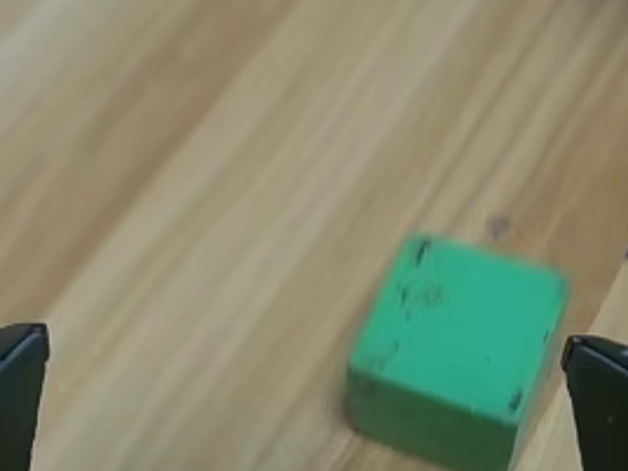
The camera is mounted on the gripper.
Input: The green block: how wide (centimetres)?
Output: 4.0 centimetres or so.
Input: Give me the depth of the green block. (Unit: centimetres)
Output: Looks like 20.3 centimetres.
